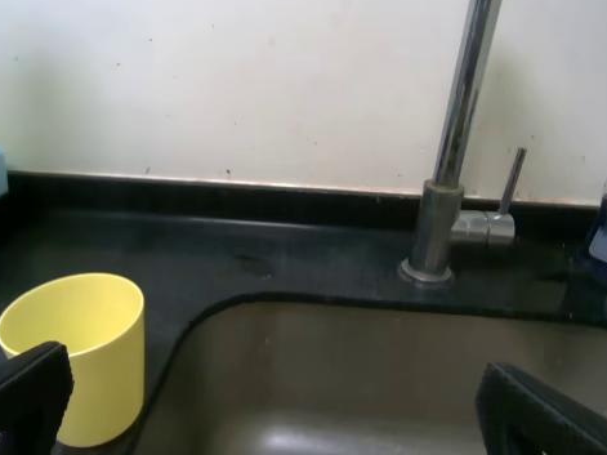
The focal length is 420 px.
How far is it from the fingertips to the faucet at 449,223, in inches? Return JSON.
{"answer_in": 13.8}
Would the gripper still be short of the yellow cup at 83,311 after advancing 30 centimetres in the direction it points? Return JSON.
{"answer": false}
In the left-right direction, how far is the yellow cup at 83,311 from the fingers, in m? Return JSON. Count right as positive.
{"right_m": -0.129}
